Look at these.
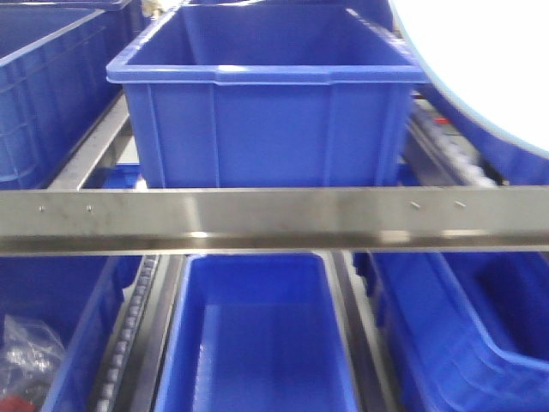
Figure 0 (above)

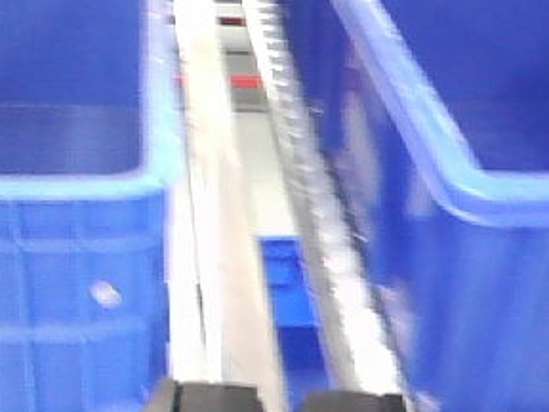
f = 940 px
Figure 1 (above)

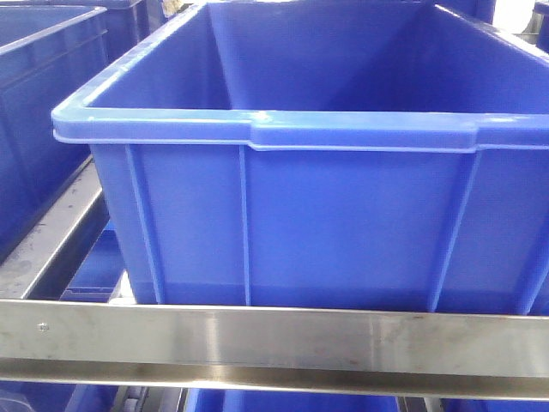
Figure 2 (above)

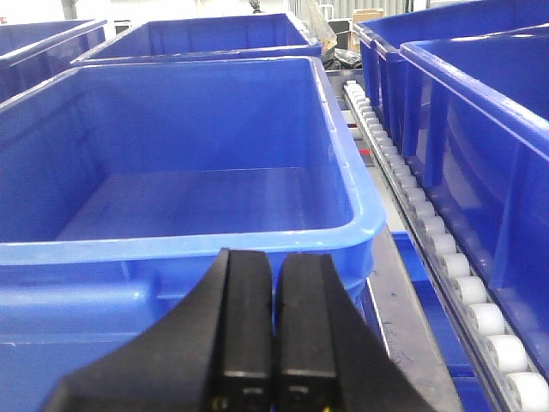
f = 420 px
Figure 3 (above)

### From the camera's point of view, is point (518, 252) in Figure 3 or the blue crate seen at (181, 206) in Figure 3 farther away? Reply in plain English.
Comparing how far the blue crate seen at (181, 206) in Figure 3 and point (518, 252) in Figure 3 are from the camera, the farther is the blue crate seen at (181, 206) in Figure 3.

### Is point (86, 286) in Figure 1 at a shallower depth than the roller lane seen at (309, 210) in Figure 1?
Yes.

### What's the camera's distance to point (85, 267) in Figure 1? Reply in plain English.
Relative to the camera, point (85, 267) in Figure 1 sits at a depth of 42.1 centimetres.

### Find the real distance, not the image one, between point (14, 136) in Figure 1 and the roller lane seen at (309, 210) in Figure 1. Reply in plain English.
As the crow flies, point (14, 136) in Figure 1 to the roller lane seen at (309, 210) in Figure 1 is 24.3 centimetres.

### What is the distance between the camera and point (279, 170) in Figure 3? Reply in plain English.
Point (279, 170) in Figure 3 is at a depth of 60.8 centimetres.

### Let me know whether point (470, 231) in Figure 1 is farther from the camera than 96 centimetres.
No.

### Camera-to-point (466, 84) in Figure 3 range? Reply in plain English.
The camera's distance to point (466, 84) in Figure 3 comes out to 39.2 centimetres.

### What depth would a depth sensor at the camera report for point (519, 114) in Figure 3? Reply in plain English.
The depth of point (519, 114) in Figure 3 is 30.8 centimetres.

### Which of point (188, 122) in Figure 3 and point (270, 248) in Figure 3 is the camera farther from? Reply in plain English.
Looking at point (188, 122) in Figure 3 and point (270, 248) in Figure 3, the one further back is point (188, 122) in Figure 3.

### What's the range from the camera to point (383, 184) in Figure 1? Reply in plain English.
From where the picture was taken, point (383, 184) in Figure 1 is about 56.1 centimetres away.

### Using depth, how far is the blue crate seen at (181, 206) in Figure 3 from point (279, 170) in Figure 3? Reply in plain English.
The 3D distance between the blue crate seen at (181, 206) in Figure 3 and point (279, 170) in Figure 3 comes to 15.3 centimetres.

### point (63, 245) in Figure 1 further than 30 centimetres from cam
Yes.

